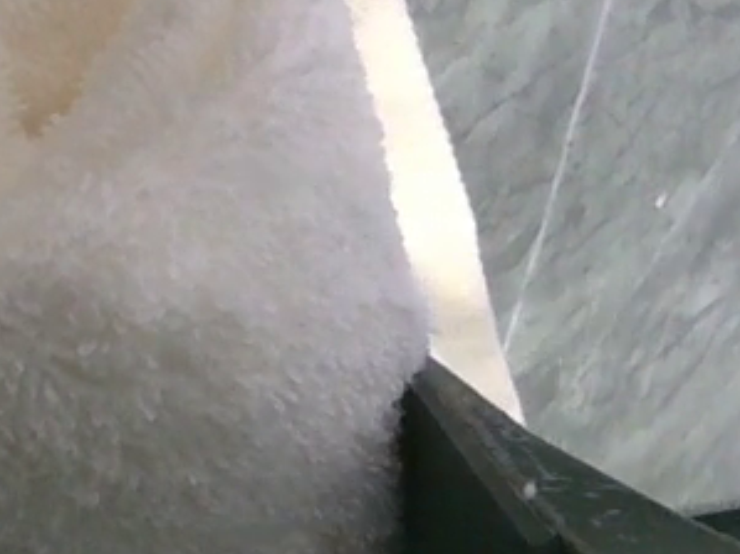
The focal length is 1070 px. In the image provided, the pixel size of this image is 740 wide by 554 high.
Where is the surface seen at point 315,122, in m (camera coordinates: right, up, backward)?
(-0.006, 0.016, -0.111)

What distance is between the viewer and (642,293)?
29.2 cm

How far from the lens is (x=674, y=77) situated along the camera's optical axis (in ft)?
0.867

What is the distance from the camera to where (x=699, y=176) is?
0.953ft

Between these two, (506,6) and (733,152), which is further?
(733,152)

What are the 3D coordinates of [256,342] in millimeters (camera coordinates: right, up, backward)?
(-12, -7, -108)

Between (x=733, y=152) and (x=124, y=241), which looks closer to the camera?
(x=124, y=241)

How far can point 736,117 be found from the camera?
0.962 ft

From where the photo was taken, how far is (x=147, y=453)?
0.349 feet

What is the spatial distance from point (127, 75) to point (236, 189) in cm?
1.9

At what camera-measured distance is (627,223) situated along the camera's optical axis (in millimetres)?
272

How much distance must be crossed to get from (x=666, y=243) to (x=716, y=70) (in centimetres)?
4.6

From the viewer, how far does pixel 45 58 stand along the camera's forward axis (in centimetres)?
11.9

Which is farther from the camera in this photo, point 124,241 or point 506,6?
point 506,6

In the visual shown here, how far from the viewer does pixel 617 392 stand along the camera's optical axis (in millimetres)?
303

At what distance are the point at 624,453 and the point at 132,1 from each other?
0.238 m

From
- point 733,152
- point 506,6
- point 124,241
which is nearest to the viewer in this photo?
point 124,241

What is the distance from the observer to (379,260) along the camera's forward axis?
4.74 inches

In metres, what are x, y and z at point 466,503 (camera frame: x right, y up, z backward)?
(0.009, -0.021, -0.105)

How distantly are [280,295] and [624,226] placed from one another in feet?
0.581

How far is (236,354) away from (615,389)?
0.210 metres

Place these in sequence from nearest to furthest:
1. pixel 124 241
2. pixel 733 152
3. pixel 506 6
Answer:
1. pixel 124 241
2. pixel 506 6
3. pixel 733 152
